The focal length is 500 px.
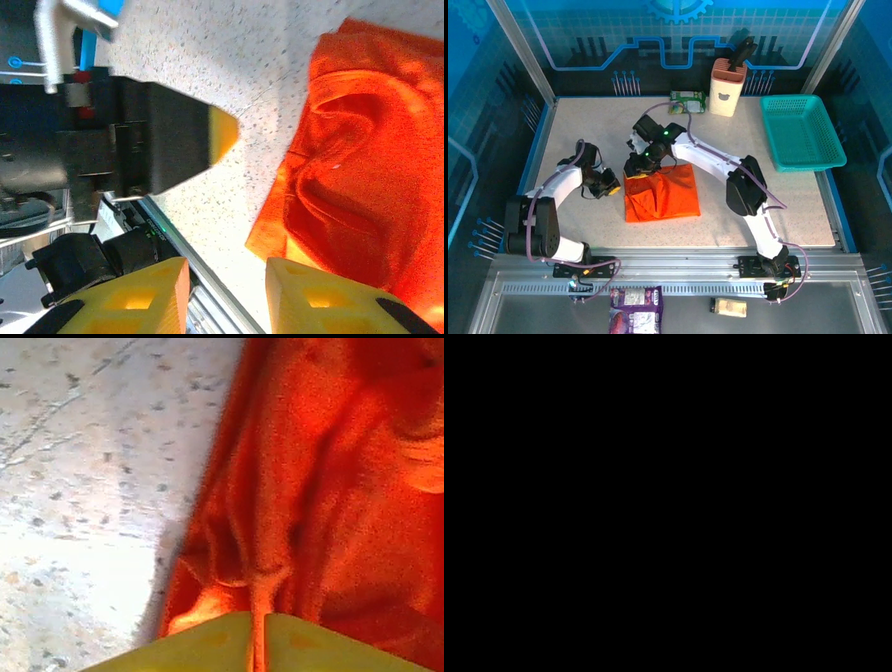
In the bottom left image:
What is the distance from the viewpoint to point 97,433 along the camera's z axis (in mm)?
133

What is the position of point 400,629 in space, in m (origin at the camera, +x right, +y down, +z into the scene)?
(0.062, 0.043, 0.171)

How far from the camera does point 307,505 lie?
0.151 metres

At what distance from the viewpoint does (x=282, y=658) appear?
0.073 metres

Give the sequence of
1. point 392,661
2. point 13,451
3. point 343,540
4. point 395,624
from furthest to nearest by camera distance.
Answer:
point 395,624 → point 343,540 → point 13,451 → point 392,661

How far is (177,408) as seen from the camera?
0.458ft

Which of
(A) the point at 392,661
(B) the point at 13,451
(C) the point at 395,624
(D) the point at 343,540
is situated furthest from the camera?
(C) the point at 395,624

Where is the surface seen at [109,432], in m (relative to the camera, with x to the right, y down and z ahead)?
(-0.030, -0.020, 0.135)

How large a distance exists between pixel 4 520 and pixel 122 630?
2.24 inches

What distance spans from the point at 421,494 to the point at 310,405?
0.062 metres

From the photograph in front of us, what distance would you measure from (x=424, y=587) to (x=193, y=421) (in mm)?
113

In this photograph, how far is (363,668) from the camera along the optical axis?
0.071 m

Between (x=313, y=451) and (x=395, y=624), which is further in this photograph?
(x=395, y=624)

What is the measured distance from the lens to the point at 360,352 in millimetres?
120

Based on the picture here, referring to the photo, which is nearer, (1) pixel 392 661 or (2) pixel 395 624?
(1) pixel 392 661

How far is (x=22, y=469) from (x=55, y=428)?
0.013 m

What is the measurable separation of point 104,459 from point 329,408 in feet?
0.219

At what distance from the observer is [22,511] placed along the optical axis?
0.443ft

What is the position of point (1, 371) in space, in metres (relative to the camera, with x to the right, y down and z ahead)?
(-0.052, -0.031, 0.116)

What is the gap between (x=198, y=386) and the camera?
0.139 metres

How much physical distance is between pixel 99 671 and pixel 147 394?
0.082 meters

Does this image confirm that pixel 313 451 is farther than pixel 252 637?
Yes

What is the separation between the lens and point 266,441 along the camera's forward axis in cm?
13.2
